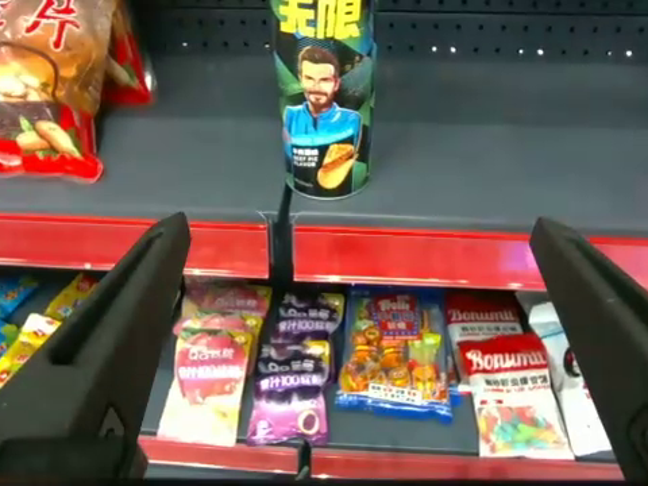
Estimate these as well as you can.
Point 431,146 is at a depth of 381 millimeters.
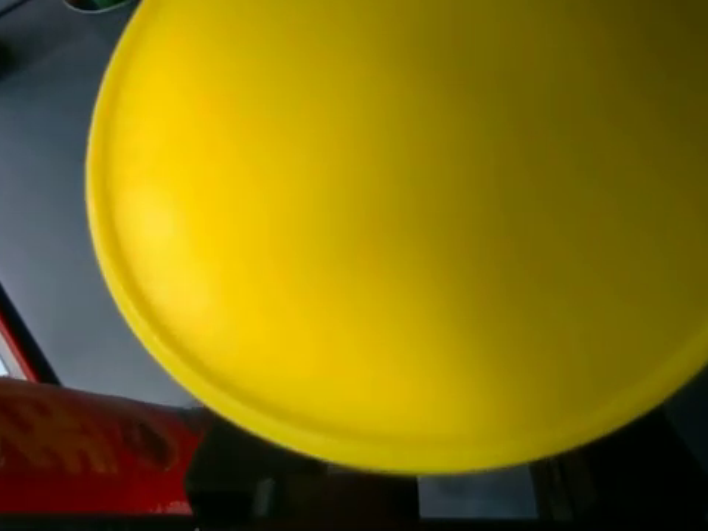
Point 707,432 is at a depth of 221 millimeters.
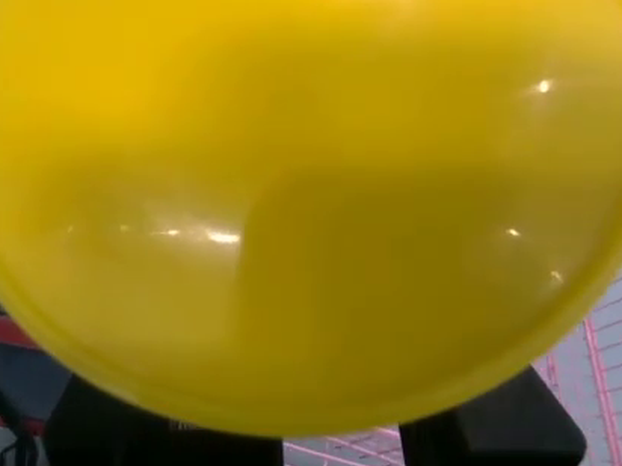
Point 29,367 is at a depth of 970 millimeters.
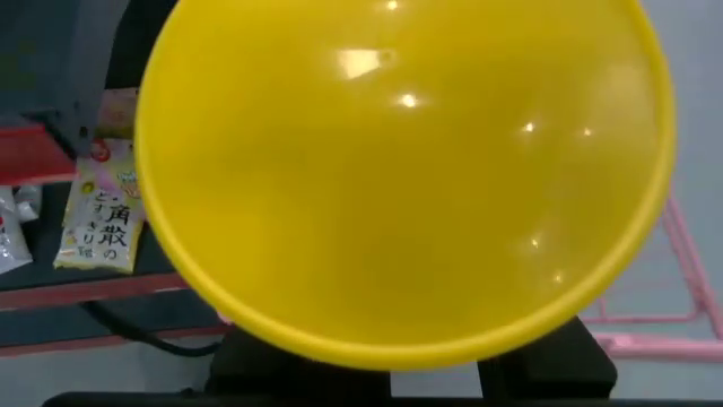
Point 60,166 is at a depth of 242 millimeters.
